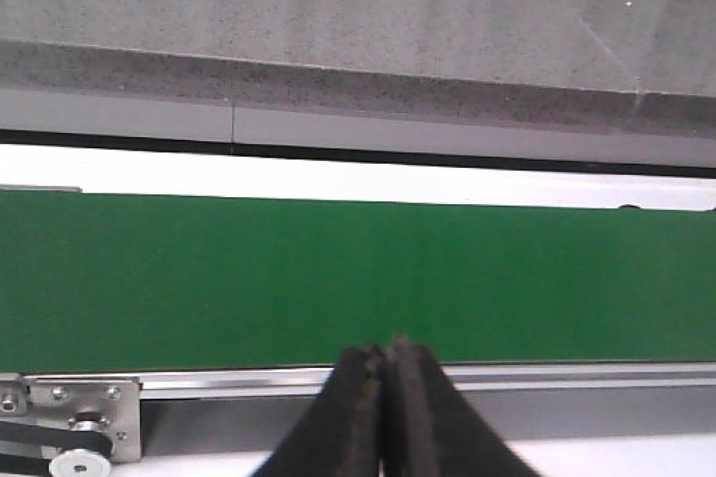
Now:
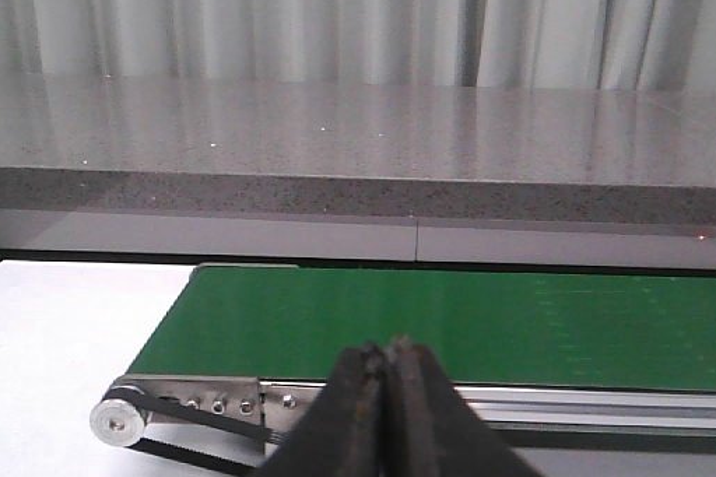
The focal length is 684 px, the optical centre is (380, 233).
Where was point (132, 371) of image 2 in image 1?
out of view
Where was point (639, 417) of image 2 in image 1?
hidden
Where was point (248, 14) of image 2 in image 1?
out of view
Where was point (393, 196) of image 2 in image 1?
[204, 77]
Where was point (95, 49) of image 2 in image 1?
out of view
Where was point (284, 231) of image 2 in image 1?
[74, 107]
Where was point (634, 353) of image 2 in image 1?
[431, 315]
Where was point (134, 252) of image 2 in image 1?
out of view
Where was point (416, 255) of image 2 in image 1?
[232, 138]
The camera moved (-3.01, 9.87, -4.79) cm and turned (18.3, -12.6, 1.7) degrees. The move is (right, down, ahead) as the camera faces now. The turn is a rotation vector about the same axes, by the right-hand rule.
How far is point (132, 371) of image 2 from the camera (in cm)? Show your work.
Same point in image 1: out of view, so can't triangulate
Estimated depth ≈ 37.3 cm
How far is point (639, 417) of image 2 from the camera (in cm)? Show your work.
Same point in image 1: hidden, so can't triangulate
Estimated depth ≈ 36.7 cm
